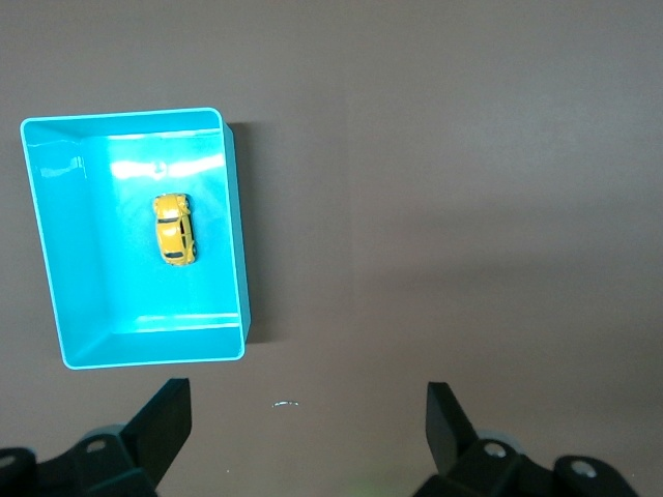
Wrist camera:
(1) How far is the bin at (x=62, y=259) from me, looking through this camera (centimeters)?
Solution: 52.6cm.
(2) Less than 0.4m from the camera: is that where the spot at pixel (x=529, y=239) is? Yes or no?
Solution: No.
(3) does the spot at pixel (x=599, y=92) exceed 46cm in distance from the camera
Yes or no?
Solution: Yes.
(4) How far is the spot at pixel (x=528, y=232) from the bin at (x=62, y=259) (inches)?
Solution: 26.1in.
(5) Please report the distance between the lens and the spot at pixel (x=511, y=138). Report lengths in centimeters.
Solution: 58.7cm.
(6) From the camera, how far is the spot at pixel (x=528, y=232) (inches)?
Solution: 24.1in.
